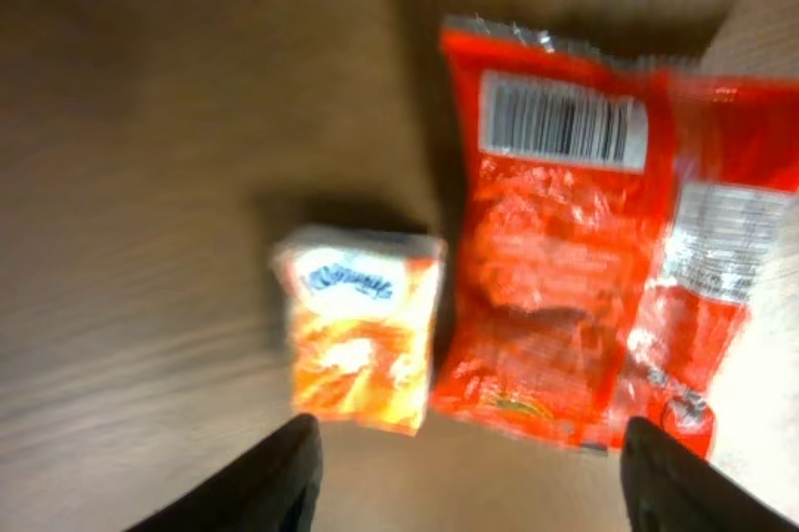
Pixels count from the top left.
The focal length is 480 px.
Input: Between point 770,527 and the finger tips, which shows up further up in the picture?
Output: the finger tips
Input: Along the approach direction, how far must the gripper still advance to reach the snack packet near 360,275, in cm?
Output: roughly 6.7 centimeters
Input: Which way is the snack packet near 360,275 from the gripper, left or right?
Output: left
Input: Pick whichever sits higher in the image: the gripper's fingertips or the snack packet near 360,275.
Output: the snack packet near 360,275
